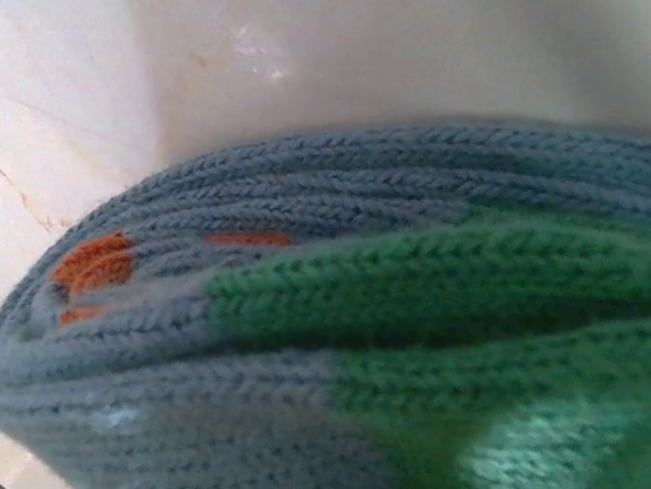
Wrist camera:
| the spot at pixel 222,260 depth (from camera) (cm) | 6 |
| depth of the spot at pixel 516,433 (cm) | 5 |
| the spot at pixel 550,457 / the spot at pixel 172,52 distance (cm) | 5 |
